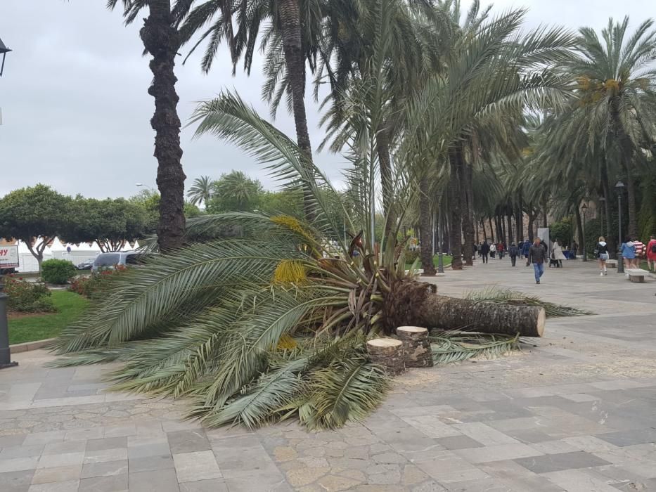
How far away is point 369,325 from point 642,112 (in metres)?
21.0

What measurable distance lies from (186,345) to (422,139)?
14.0 ft

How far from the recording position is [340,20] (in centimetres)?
1830

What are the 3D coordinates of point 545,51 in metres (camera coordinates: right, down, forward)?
(3.15, -2.82, 8.73)

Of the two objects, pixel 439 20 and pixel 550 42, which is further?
pixel 439 20

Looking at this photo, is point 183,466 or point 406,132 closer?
point 183,466

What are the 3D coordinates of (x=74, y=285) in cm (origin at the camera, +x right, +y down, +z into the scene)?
(-789, 122, 1877)

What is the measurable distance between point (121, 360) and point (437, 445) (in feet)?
15.2

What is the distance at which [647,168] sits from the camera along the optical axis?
90.6 feet

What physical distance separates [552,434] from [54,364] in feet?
19.7

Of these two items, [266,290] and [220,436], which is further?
[266,290]

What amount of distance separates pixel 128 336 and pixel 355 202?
3.91 meters

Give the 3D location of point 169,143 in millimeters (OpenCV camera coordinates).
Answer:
(-2760, -1797, 10508)

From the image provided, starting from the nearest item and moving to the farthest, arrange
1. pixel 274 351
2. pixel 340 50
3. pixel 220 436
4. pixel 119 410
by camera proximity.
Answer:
pixel 220 436 < pixel 119 410 < pixel 274 351 < pixel 340 50

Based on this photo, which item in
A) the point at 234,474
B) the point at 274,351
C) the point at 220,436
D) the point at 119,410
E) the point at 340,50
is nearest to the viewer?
the point at 234,474

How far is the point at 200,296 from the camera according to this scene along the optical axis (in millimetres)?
8031

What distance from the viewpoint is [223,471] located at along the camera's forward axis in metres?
3.86

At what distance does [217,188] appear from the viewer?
2854 inches

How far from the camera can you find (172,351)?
21.8 feet

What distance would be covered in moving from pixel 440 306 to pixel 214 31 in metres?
14.2

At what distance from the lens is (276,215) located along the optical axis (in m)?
9.27

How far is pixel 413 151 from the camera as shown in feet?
28.1

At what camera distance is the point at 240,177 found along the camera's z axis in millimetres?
70438
